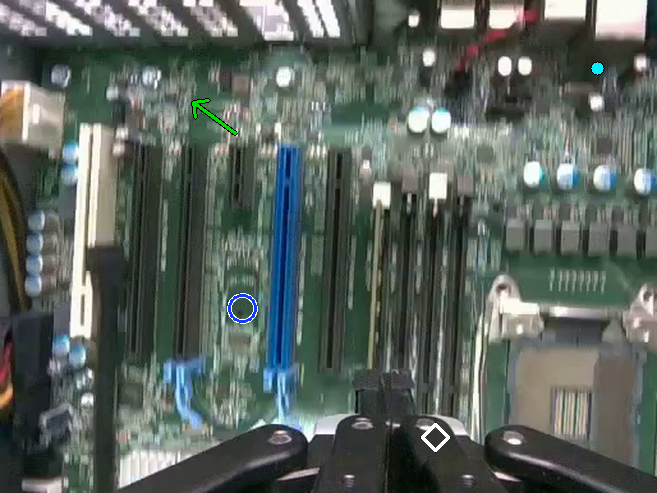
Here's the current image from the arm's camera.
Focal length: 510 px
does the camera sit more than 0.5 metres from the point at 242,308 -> nope
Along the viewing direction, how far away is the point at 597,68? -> approx. 0.190 metres
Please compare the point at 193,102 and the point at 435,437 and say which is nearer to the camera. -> the point at 435,437
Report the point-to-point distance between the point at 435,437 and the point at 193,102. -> approx. 0.170 metres
